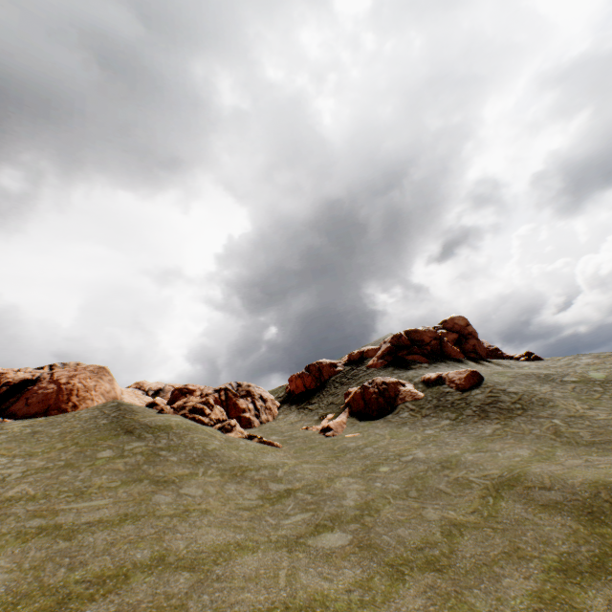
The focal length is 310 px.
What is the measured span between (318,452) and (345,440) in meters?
3.05

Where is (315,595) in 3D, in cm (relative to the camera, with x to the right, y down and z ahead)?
(24, 758, 802)

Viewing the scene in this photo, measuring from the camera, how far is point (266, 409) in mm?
35562

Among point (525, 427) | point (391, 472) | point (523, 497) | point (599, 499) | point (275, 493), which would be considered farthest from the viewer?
point (525, 427)

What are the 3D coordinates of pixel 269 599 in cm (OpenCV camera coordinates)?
(-94, 746, 779)

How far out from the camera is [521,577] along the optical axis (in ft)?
27.4

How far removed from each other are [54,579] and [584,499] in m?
16.7

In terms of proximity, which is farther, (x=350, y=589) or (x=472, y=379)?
(x=472, y=379)

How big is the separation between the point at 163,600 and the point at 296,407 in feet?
96.2

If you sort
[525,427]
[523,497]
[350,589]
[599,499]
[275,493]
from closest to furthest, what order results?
[350,589], [599,499], [523,497], [275,493], [525,427]

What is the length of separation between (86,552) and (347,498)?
9.59 m

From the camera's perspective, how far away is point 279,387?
49.8 m

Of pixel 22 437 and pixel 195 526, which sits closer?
pixel 195 526

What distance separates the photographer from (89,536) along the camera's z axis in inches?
395

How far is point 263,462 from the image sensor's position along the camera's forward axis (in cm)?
1788

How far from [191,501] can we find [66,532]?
424 centimetres

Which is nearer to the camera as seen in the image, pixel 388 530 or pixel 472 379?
pixel 388 530

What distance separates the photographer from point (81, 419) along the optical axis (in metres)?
23.8

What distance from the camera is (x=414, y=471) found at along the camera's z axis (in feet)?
50.8

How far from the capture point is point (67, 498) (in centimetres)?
1246

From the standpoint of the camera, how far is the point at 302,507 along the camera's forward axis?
1305 centimetres

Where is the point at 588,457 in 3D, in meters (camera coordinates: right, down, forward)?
(13.01, 6.98, 14.09)

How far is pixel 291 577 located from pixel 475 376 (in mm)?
22990
